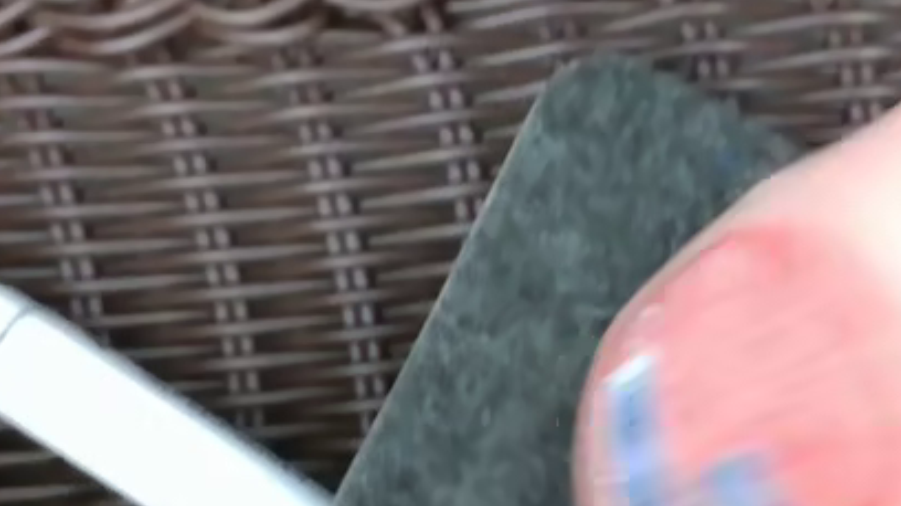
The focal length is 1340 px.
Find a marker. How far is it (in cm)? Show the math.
Position in the image: (120, 416)
Opposite edges: (38, 443), (100, 347)
Size in the image = sqrt((100 - 38)^2 + (443 - 347)^2) = 114 px
Real size ≈ 1.6 cm
Depth = focal length * real size / size in the image = 1340 * 1.6 / 114 = 18.8 cm
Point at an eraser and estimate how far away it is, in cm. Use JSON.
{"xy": [495, 502], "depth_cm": 17.9}
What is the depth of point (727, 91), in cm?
20.2
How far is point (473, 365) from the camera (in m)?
0.181
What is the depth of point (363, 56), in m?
0.204
